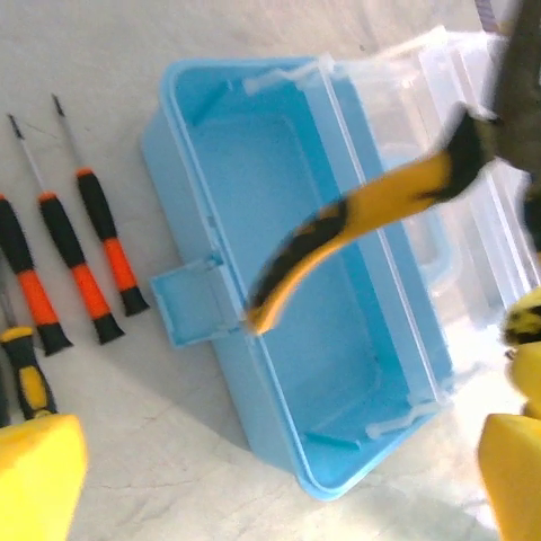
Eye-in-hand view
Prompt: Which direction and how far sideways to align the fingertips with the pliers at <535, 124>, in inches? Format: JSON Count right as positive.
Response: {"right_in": 2.4}

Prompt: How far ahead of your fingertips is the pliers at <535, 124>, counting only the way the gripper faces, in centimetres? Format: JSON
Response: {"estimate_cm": 4.3}

